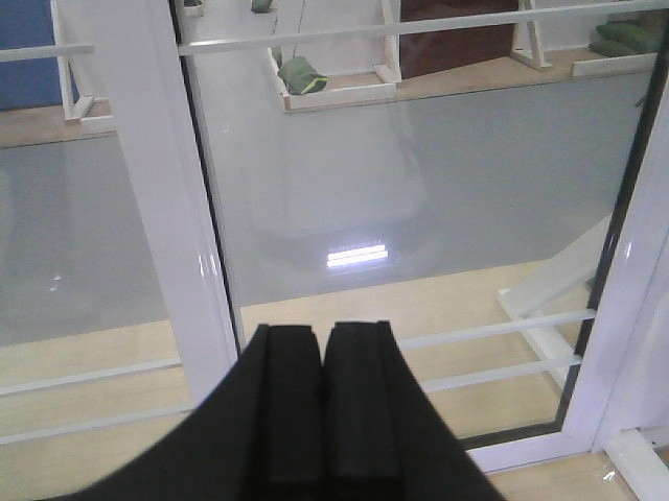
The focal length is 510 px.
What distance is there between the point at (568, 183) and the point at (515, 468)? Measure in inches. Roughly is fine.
I get 24 in.

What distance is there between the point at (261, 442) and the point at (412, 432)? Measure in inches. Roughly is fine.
I get 1 in.

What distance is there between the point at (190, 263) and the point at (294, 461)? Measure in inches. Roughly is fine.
I get 23 in.

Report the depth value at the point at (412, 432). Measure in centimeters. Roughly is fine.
8 cm or so.

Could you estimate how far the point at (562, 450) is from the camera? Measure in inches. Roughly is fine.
I'd estimate 40 in.

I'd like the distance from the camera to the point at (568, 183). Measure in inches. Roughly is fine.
Looks like 28 in.

